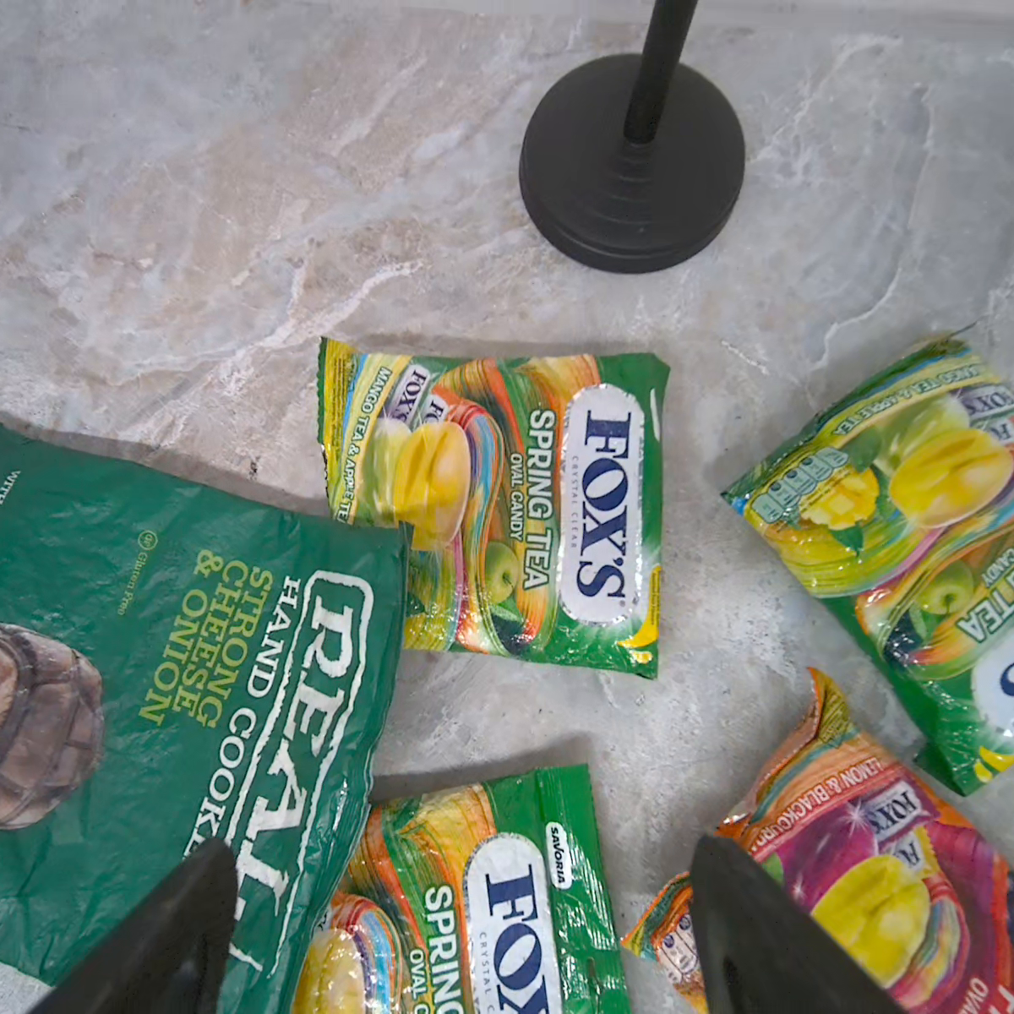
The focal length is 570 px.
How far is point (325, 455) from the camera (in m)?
0.262
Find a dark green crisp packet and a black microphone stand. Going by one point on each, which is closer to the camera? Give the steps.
Dark green crisp packet: at (100, 668), depth ≈ 24.8 cm
Black microphone stand: at (632, 167), depth ≈ 28.7 cm
Comparison: 24.8 < 28.7
Answer: dark green crisp packet
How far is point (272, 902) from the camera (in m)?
0.210
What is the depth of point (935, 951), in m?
0.195
